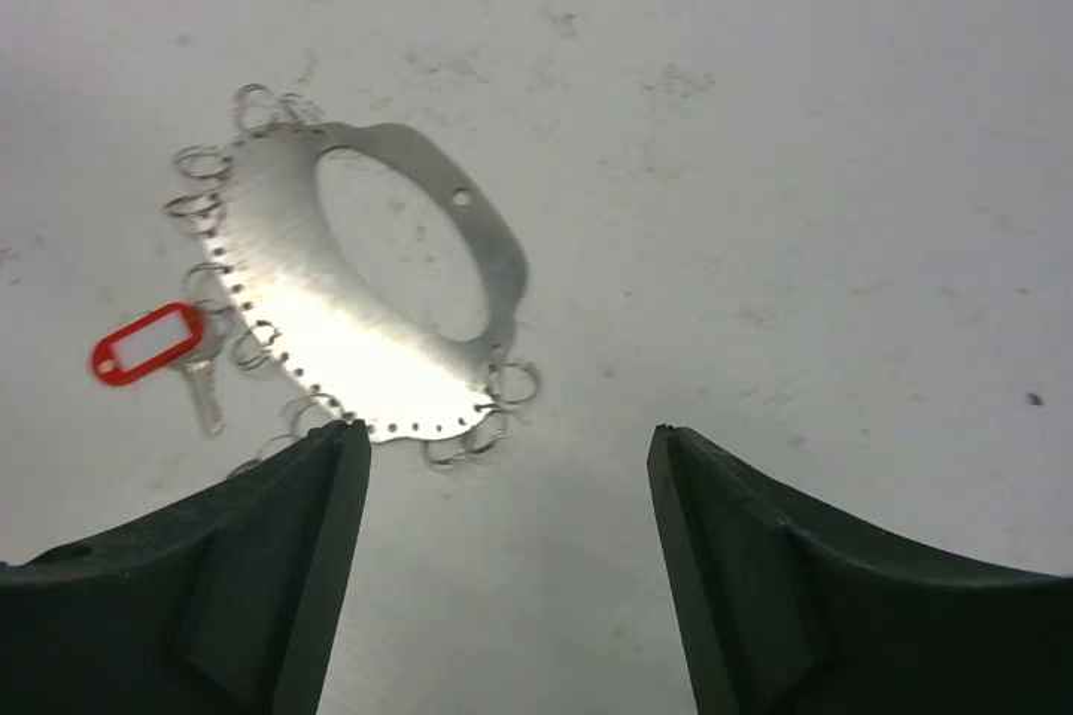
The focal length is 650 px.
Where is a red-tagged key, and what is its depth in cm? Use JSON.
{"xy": [158, 338], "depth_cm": 27.5}
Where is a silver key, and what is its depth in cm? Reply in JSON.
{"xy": [192, 364], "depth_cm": 27.4}
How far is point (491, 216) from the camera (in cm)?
30.4
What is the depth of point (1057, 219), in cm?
33.7
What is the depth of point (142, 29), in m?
0.311
